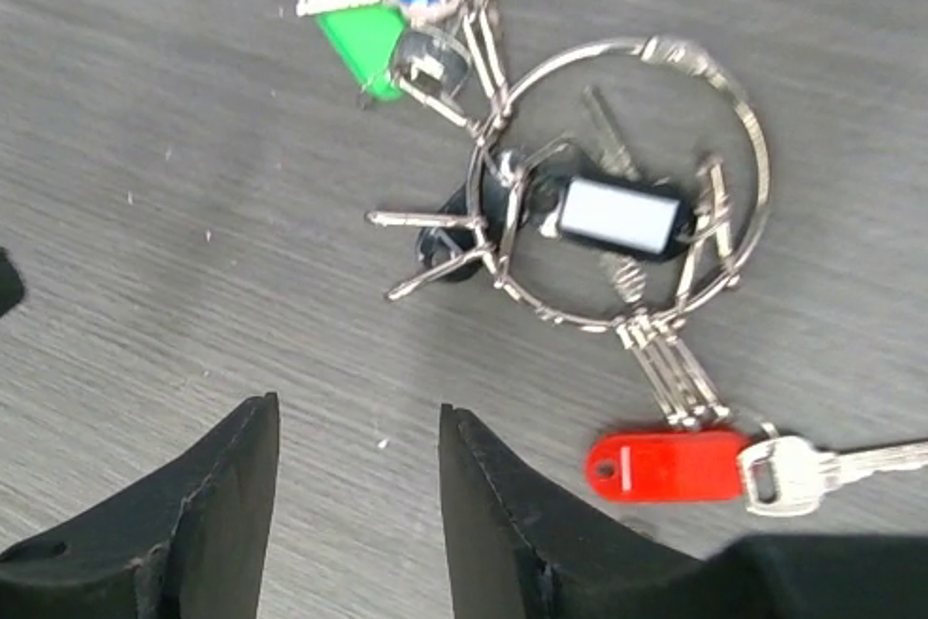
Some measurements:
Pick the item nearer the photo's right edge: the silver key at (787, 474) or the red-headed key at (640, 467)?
the silver key
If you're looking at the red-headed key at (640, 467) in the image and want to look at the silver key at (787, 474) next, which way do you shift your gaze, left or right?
right
